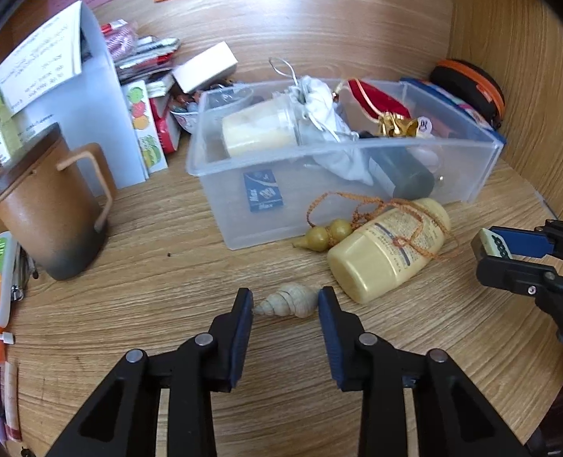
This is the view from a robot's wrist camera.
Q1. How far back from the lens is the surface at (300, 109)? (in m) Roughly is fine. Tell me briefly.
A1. That's 0.17 m.

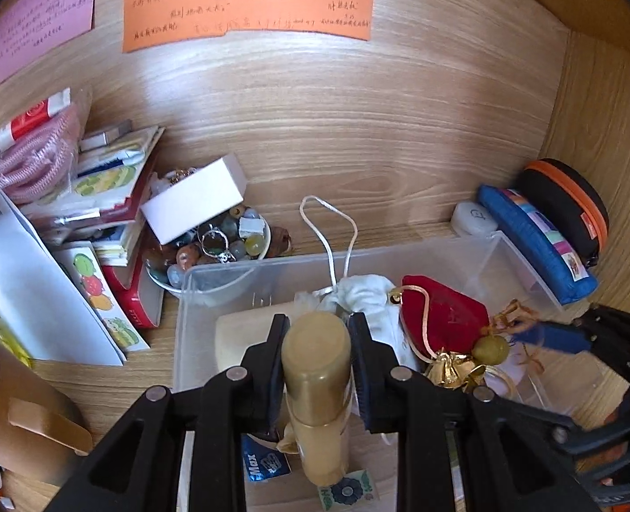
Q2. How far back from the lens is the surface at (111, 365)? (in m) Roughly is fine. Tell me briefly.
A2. That's 0.17 m.

